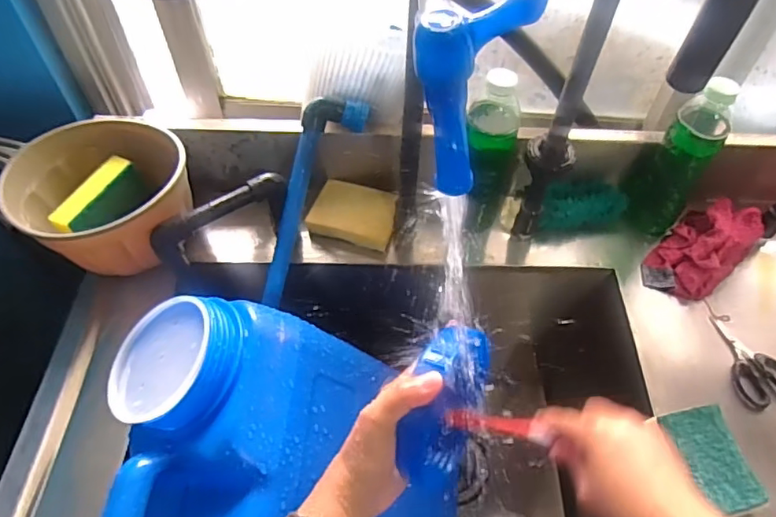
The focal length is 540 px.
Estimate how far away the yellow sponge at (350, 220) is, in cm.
67.3
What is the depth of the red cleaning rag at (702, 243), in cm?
66.7
